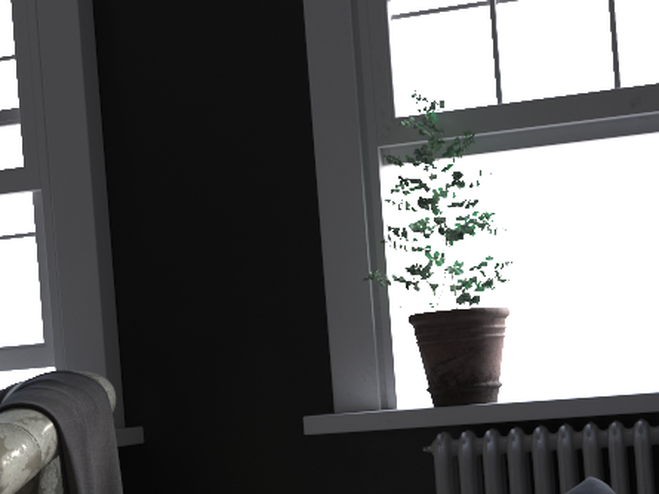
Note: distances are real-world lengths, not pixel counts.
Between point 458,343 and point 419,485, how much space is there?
664 millimetres

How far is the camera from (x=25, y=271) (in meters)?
5.48

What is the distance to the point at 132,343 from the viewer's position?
5344mm

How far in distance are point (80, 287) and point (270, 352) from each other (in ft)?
2.64

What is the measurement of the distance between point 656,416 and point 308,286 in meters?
1.42

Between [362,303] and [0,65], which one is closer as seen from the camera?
[362,303]

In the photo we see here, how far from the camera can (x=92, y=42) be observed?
5.46 m

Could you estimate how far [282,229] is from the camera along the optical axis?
5195 millimetres

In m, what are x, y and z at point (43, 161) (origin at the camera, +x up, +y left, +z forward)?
(0.34, 1.15, 5.40)

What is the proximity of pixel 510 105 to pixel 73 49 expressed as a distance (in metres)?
1.77

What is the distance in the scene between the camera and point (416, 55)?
5005mm

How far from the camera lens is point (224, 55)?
533 centimetres

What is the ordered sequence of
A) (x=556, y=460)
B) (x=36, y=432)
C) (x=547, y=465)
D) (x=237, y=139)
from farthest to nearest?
(x=237, y=139) > (x=556, y=460) > (x=547, y=465) > (x=36, y=432)

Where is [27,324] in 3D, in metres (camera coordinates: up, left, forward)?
(-0.32, 1.25, 5.46)

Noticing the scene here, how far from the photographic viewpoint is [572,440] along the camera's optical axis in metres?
4.49

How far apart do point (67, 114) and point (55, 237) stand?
49cm

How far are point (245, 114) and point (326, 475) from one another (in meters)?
1.46

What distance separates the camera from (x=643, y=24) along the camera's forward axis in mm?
4772

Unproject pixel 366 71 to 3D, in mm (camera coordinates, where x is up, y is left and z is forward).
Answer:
(652, -141, 5030)

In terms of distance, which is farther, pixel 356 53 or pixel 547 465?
pixel 356 53

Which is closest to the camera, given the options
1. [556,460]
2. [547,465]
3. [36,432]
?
[36,432]

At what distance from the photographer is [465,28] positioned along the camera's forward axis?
496 cm

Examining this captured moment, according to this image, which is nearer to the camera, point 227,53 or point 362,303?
point 362,303
